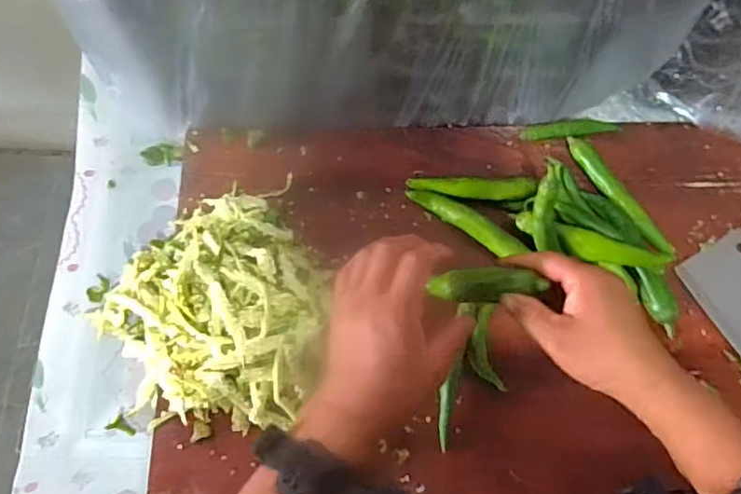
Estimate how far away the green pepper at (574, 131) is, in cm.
59.9
